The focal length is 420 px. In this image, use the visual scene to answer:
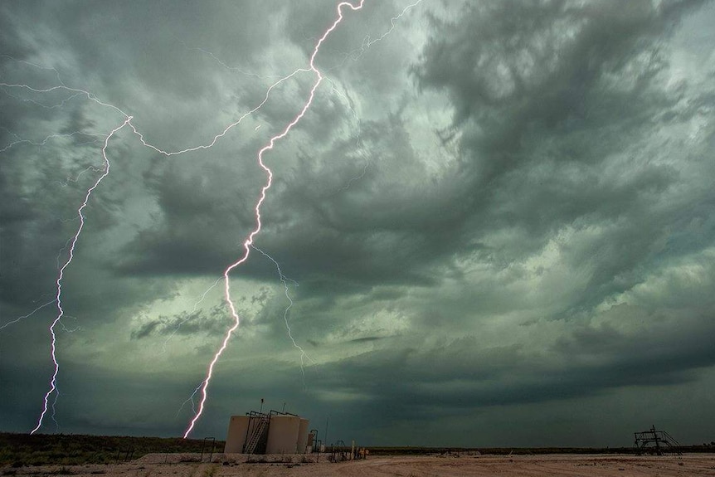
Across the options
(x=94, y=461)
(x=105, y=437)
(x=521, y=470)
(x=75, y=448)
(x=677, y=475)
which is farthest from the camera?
(x=105, y=437)

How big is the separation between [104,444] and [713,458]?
77.0 meters

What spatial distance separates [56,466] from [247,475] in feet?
47.0

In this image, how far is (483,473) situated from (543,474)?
3.32 meters

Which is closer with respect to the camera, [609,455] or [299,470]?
[299,470]

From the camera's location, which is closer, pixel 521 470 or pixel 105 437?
pixel 521 470

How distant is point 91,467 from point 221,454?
15.6m

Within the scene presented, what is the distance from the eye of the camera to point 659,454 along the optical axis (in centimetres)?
5288

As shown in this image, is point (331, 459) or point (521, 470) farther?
point (331, 459)

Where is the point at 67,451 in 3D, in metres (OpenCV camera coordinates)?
(-30.47, 22.41, 43.88)

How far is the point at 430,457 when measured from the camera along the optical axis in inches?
2142

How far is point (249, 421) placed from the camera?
42.7 meters

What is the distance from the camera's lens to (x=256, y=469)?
26.0 metres

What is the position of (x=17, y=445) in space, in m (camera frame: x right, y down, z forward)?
(-41.53, 25.25, 51.03)

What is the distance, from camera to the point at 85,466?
88.2ft

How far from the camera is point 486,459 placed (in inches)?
1800

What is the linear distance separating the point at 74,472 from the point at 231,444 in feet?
68.7

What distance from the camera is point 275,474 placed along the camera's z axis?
76.2 ft

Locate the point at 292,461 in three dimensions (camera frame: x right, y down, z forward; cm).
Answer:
(-539, 1846, 3453)

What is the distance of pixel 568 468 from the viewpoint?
2916 cm

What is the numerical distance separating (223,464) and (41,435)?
5779 cm

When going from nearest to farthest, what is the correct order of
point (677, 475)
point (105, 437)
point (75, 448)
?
point (677, 475) → point (75, 448) → point (105, 437)

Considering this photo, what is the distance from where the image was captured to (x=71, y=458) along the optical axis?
35719 millimetres
